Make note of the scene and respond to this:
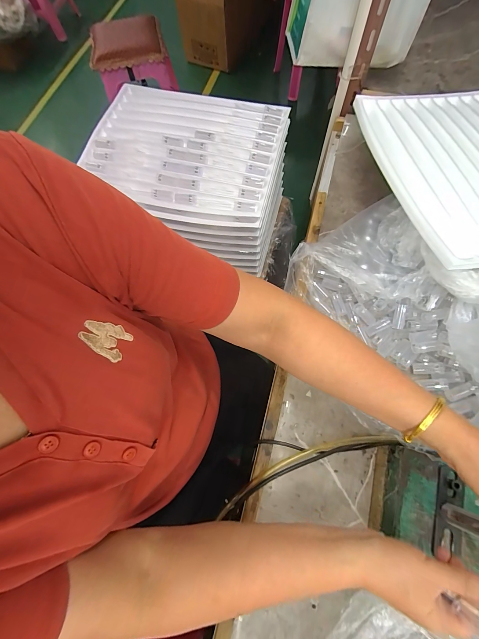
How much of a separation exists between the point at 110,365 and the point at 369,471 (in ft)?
1.266

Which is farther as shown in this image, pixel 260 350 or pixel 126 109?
pixel 126 109

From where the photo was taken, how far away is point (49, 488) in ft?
0.672

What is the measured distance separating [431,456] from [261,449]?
0.749ft

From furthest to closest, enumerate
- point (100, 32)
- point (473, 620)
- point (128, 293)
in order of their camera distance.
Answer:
1. point (100, 32)
2. point (473, 620)
3. point (128, 293)

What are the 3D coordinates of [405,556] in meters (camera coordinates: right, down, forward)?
(0.158, 0.225, 0.263)

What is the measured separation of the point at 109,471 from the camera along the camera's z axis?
24.1 cm

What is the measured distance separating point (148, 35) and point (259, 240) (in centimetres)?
122.3

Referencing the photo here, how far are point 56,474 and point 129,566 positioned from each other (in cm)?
12.9

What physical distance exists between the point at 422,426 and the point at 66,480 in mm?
312

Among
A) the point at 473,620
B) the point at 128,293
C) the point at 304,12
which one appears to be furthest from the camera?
the point at 304,12

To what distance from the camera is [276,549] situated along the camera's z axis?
283mm

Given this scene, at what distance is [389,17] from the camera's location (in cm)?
51.2

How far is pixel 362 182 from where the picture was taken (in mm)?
585

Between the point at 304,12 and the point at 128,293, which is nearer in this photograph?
the point at 128,293

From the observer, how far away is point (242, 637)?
34.7 cm

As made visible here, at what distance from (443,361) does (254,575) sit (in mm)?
389

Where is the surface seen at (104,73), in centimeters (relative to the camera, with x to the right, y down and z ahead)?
(-54.6, -100.1, 113.6)

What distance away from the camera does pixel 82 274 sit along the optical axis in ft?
0.629

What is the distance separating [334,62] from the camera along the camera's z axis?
574 mm

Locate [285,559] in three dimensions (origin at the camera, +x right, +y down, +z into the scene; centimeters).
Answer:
(4.6, 23.6, 27.4)

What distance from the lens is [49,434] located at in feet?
0.695

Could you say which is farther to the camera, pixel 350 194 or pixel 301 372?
pixel 350 194
